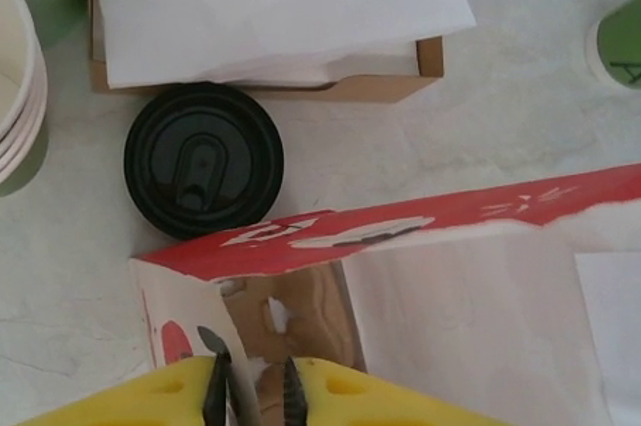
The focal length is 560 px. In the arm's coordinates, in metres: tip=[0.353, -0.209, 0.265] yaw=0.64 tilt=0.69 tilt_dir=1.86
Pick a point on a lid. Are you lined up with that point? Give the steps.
Lid: at (205, 157)
Spot straight below the gripper: (256, 386)
Gap right in the picture: about 0.033 m (as if seen from straight overhead; perspective puts the point's pixel left of the landing spot)
Gap up in the picture: about 0.089 m
Picture right, in the arm's axes = (cos(yaw), sin(yaw)) = (cos(0.64), sin(0.64)) = (0.802, 0.597)
Picture up, in the arm's axes = (-sin(yaw), cos(yaw)) = (-0.597, 0.802)
Move = gap right * picture right + gap up * picture up = 0.033 * (0.802, 0.597) + 0.089 * (-0.597, 0.802) = (-0.027, 0.091) m
Target = tip + move = (0.353, -0.209) + (-0.027, 0.091) = (0.326, -0.118) m
Length of the move = sqrt((-0.027)^2 + 0.091^2) = 0.095 m
Lined up (within 0.02 m)? 0.095 >= 0.02, so no
